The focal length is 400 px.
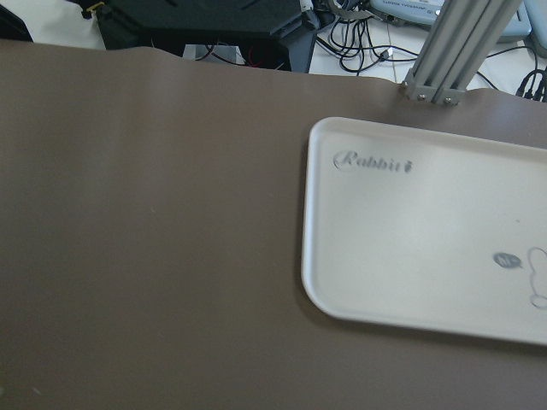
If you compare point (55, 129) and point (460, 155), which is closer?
point (55, 129)

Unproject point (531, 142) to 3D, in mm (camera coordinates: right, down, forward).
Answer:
(309, -78, 475)

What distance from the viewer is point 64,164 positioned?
397 millimetres

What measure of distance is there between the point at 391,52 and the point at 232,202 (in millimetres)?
470

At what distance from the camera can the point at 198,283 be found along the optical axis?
0.349 metres

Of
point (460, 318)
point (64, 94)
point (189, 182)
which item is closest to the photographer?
point (460, 318)

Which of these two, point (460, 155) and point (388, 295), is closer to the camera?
point (388, 295)

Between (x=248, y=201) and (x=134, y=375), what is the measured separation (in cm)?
18.2

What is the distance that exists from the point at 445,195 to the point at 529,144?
0.147 metres

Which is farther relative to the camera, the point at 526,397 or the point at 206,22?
the point at 206,22

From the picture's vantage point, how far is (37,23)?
0.638 metres

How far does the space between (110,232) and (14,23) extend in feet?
1.030

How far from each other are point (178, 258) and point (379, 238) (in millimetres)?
192

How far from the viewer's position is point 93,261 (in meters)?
0.350

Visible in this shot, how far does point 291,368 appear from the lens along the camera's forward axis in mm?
321

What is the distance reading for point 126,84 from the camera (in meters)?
0.458

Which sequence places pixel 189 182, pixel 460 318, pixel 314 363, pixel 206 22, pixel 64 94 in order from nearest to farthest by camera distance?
pixel 314 363 → pixel 460 318 → pixel 189 182 → pixel 64 94 → pixel 206 22

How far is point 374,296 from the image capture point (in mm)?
356

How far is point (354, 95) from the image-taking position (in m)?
0.485

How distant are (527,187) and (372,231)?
0.641 ft

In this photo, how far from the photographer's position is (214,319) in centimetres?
33.5

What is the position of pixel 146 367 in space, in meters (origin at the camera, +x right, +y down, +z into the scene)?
(-0.100, 0.126, 0.311)

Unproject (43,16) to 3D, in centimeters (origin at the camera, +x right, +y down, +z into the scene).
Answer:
(-37.7, -31.2, 64.6)
